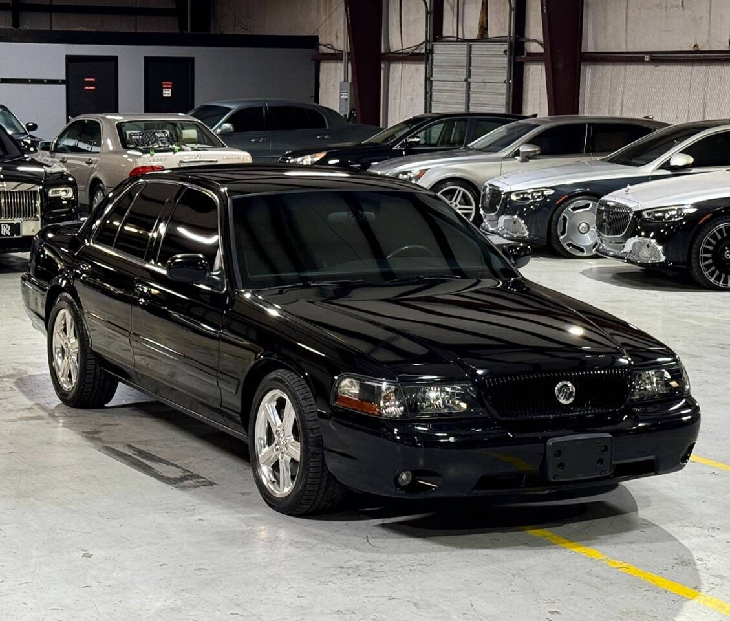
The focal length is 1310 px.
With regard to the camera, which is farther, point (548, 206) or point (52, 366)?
point (548, 206)

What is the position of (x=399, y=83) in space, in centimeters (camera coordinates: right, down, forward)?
(75, -496, 2855)

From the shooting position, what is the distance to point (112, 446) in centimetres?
677

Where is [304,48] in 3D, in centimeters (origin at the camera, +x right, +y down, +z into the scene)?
(-149, -641, 3197)

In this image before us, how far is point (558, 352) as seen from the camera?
5336mm

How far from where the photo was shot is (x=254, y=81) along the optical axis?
30906 mm

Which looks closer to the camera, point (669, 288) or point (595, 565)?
point (595, 565)

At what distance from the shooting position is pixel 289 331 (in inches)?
219

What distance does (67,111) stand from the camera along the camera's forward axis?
97.1 feet

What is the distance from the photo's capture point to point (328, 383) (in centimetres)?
525

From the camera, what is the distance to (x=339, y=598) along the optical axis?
4.70m

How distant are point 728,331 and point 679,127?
5.12 metres

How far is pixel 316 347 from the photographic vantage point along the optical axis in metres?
5.39

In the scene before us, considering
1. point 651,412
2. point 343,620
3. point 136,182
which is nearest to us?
point 343,620

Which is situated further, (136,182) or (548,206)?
(548,206)

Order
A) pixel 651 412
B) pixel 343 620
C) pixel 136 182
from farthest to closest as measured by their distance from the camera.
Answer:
pixel 136 182 > pixel 651 412 > pixel 343 620

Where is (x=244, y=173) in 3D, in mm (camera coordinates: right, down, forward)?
(-634, -720, 6852)

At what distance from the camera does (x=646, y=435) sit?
17.5 feet

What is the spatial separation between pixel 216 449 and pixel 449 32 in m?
21.3

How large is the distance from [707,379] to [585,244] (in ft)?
22.3

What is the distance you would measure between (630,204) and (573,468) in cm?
827

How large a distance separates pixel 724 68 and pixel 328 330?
1566cm

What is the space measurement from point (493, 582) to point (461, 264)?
2.10 m
